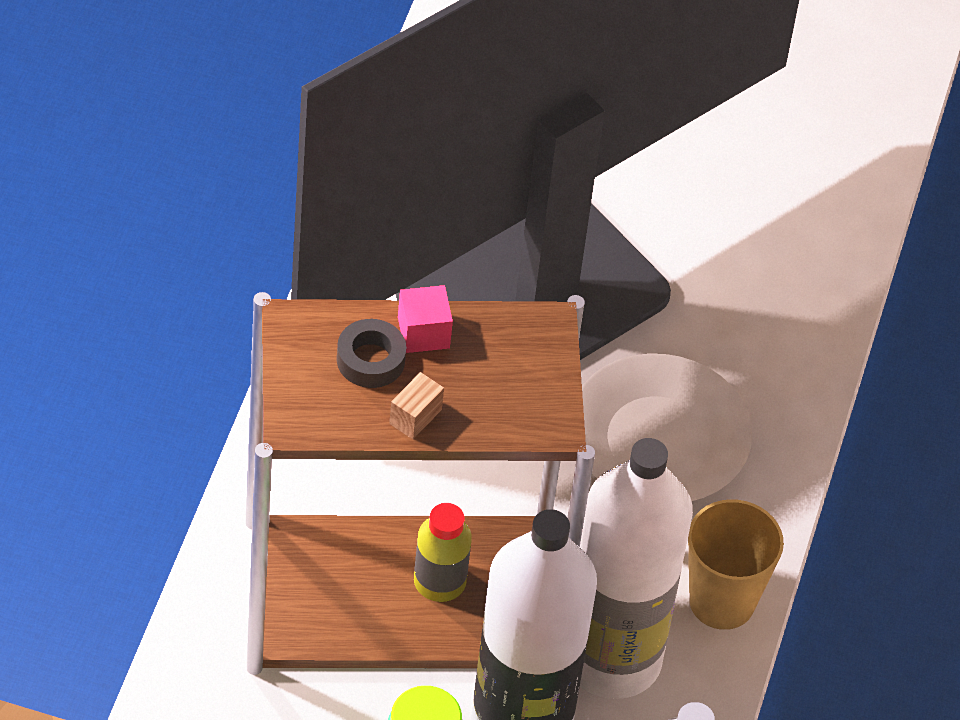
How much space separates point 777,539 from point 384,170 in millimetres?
472

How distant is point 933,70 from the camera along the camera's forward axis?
3839 mm

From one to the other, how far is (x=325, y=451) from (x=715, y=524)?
447mm

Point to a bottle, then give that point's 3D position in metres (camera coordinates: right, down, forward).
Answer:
[633,569], at (0.127, 0.173, 3.221)

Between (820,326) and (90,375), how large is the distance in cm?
107.5

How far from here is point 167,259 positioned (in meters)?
4.508

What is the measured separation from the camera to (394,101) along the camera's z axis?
322.3 cm

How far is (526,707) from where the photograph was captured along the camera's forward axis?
325.7cm

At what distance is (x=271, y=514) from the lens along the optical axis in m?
3.475

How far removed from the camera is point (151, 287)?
448.2cm

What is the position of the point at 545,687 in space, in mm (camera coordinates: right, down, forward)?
(54, 271, 3233)

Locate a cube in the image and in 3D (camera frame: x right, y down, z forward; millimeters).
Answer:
(425, 318), at (-44, -34, 3156)

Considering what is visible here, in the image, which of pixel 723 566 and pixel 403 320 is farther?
pixel 723 566

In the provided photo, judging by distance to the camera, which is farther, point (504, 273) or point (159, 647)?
point (504, 273)

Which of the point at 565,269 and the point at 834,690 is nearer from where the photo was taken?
the point at 565,269

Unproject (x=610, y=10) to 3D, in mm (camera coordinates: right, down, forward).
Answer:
(112, -300, 3353)

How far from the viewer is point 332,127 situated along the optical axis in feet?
10.456

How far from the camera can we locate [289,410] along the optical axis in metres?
3.138

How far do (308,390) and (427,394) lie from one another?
10.2 centimetres
